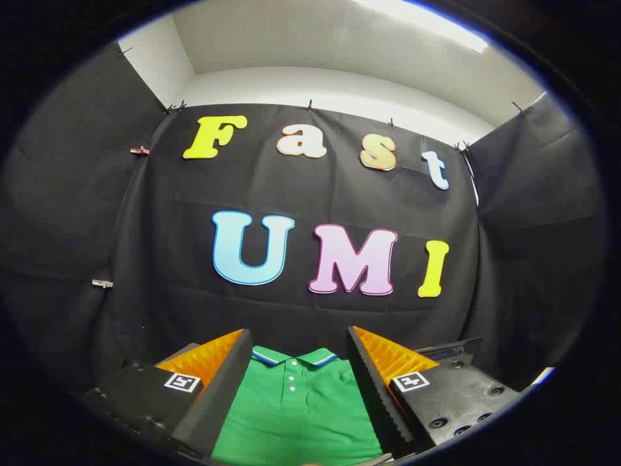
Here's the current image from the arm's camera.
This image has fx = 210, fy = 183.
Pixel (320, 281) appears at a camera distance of 0.821m.
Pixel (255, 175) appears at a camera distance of 0.890m.
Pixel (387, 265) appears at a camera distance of 0.877m.
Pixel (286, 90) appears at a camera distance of 1.059m.
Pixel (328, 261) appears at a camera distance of 0.845m.
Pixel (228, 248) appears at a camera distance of 0.797m.
